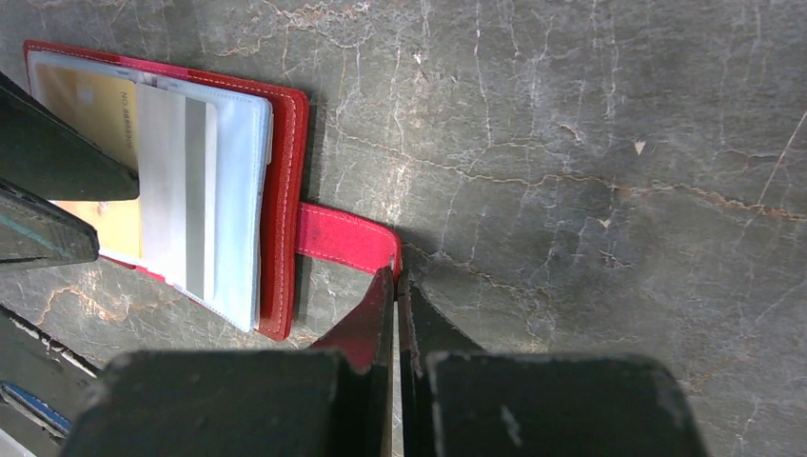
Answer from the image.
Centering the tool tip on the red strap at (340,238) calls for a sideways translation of 2.2 cm left.
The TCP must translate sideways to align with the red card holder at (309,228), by 3.5 cm left.
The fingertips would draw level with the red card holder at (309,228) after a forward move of 2.2 cm.
